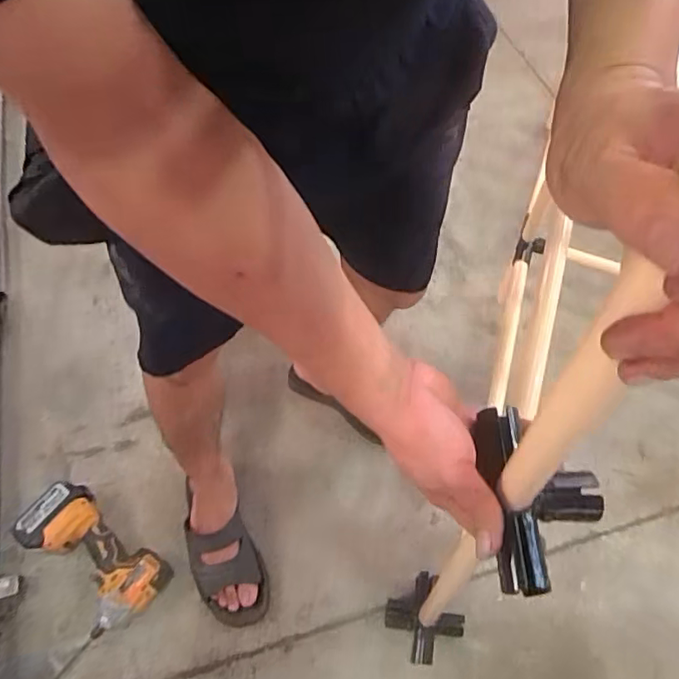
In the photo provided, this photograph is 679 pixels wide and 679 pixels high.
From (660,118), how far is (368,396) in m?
0.247

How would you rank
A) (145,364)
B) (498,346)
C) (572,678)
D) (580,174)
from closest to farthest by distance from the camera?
1. (580,174)
2. (145,364)
3. (572,678)
4. (498,346)

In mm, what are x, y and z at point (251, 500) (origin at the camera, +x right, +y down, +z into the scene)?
(-165, 303, 1130)

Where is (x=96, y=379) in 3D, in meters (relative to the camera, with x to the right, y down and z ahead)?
(-0.510, 0.079, 1.247)

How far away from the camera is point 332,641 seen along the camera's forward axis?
1.054 m

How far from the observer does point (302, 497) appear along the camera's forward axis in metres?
1.145

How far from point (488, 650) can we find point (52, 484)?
0.843m

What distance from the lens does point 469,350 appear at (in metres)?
1.268

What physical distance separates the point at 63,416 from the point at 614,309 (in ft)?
3.972

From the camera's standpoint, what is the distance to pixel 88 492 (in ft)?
3.761

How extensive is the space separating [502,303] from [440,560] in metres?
0.577

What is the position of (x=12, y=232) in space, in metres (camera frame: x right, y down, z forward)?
(-0.779, -0.259, 1.388)

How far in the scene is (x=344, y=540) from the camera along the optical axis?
111.2cm

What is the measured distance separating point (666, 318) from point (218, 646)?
41.73 inches

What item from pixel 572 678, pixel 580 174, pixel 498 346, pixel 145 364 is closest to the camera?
pixel 580 174

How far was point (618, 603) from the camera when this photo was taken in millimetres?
1085

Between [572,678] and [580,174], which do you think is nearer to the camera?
[580,174]

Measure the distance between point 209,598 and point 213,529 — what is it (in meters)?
0.119

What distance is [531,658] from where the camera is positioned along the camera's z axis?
1.046 meters

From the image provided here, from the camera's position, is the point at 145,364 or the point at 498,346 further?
the point at 498,346

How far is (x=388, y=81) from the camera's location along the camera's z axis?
47.3cm

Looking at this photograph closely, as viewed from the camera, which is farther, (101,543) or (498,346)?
(498,346)

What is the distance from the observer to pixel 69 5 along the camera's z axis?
21.7 cm
